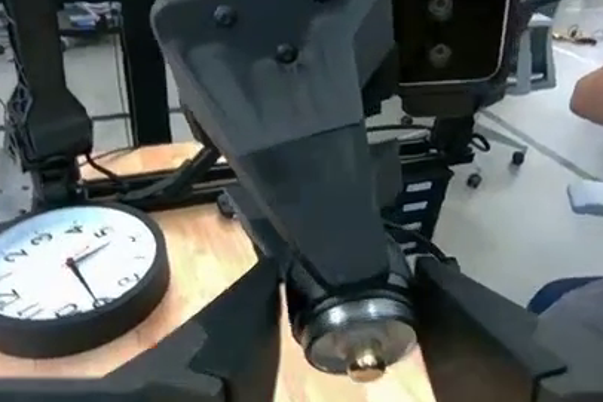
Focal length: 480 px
end effector lateral offset to the clock seen at 64,272 = 25cm left.
TCP advance needed to reach the clock seen at 64,272 = 33cm.
